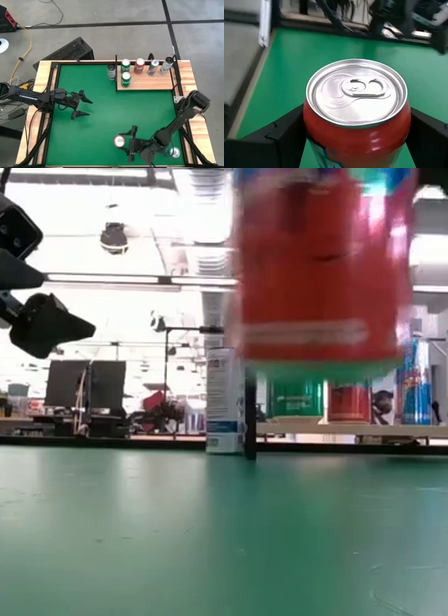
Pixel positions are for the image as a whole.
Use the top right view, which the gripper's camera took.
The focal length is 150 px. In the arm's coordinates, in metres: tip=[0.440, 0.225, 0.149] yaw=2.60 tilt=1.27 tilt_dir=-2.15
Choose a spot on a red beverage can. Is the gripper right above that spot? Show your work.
Red beverage can: at (356, 105)
Spot straight below the gripper: (355, 109)
Offset right in the image ≈ -0.006 m
Offset up in the image ≈ -0.021 m, after correcting for the viewing angle (in raw pixels, the point is above the landing spot)
Image right, in the arm's axes = (cos(yaw), sin(yaw)) = (cos(2.60), sin(2.60)) = (-0.857, 0.516)
Image up, in the arm's axes = (-sin(yaw), cos(yaw)) = (-0.516, -0.857)
Move = offset right * image right + offset up * image up = -0.006 * (-0.857, 0.516) + (-0.021) * (-0.516, -0.857) = (0.016, 0.015) m
Target = tip + move = (0.440, 0.225) + (0.016, 0.015) = (0.456, 0.240) m
Length of the move = sqrt(0.016^2 + 0.015^2) = 0.022 m
Lined up (within 0.02 m)? 0.022 >= 0.02, so no
